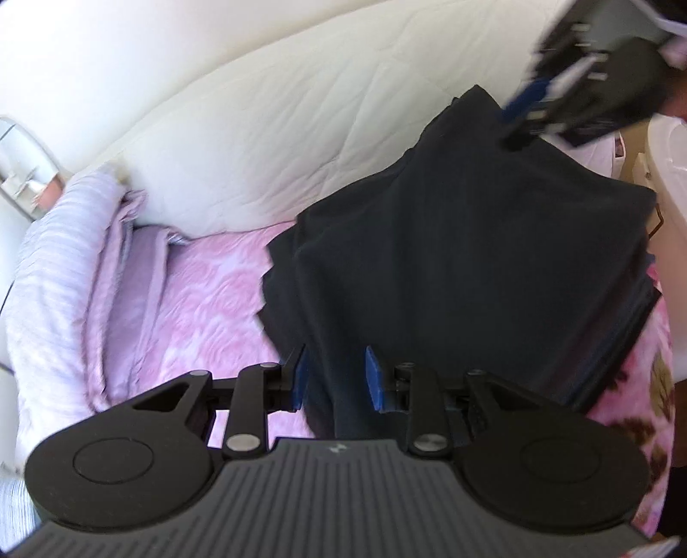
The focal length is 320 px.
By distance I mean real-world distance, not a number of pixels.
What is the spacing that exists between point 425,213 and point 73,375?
0.613 metres

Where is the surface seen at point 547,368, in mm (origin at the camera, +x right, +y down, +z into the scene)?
(135, 60, 172)

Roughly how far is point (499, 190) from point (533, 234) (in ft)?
0.171

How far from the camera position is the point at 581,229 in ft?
0.623

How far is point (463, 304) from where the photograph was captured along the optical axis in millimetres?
212

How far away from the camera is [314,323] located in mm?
249

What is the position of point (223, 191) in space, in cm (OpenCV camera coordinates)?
(-23.9, -17.5, 61.0)

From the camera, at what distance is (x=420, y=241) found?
252 millimetres

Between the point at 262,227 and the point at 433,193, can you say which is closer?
the point at 433,193

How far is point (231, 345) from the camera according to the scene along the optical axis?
0.484m

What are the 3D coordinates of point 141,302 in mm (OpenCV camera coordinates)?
(-445, 58, 614)

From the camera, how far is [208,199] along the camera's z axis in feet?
2.086

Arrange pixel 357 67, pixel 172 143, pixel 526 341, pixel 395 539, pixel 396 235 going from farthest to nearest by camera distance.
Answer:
1. pixel 172 143
2. pixel 357 67
3. pixel 396 235
4. pixel 526 341
5. pixel 395 539

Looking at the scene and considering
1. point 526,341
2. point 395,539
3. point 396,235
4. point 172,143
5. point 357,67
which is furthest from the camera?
point 172,143

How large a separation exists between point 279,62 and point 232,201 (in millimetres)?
302

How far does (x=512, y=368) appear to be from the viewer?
18.0cm

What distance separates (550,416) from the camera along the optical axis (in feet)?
0.199

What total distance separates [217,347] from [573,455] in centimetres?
52.0

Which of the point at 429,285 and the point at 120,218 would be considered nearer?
the point at 429,285

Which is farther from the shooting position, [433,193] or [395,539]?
[433,193]

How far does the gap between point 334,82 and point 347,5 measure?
212mm

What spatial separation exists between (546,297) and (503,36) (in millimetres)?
375

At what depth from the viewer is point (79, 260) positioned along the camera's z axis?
0.470 metres
